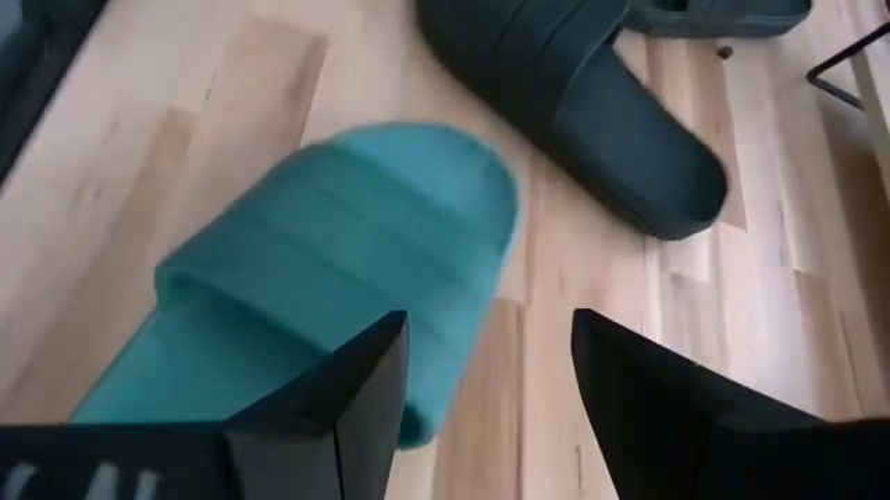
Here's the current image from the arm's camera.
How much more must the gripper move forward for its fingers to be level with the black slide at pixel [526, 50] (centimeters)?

Looks like 16.2 cm.

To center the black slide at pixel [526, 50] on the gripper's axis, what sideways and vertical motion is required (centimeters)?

Move 2.8 cm to the right and 7.2 cm up.

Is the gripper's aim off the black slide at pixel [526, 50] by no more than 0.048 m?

No.

